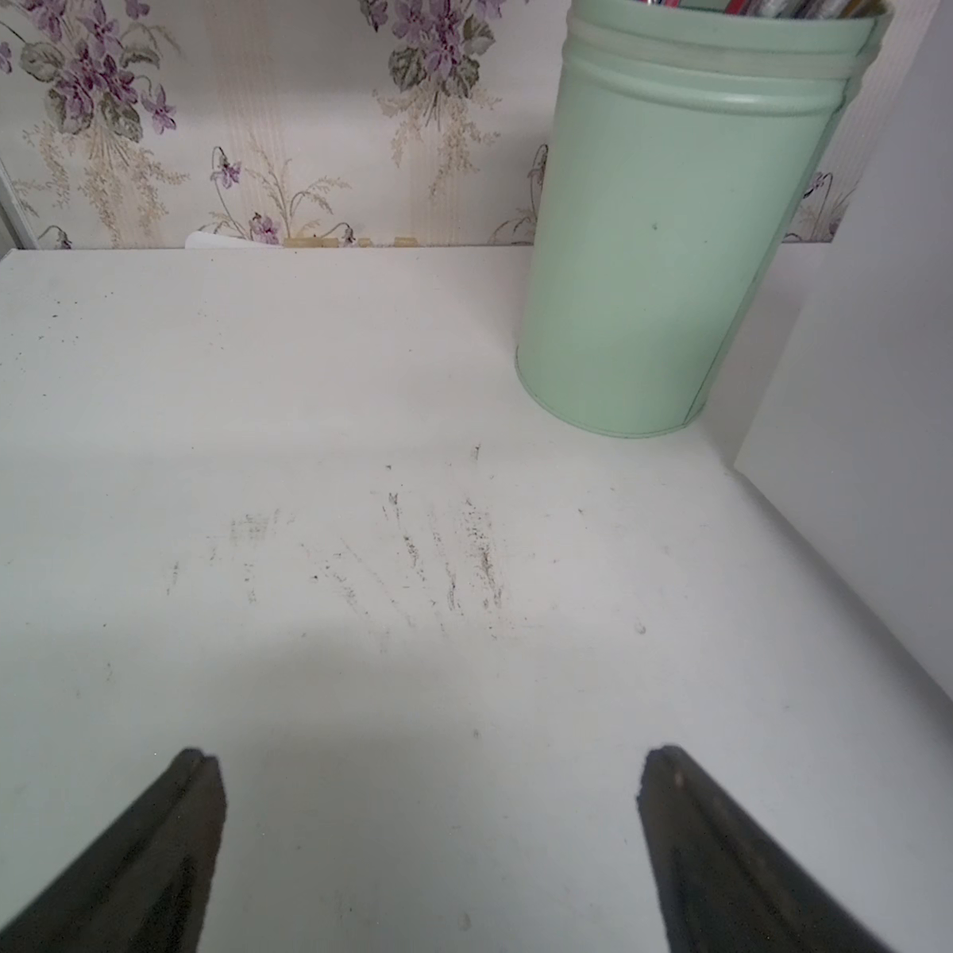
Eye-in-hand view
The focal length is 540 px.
Question: Find the gripper displacement, left-right and up-down in the camera view, that aligns it with the green pencil cup located at (702, 101).
Answer: 8.4 cm right / 10.9 cm up

Question: Ignoring left-right and up-down, how far ahead of the fingers along the tool axis is the green pencil cup located at (702, 101)?
Answer: 13.7 cm

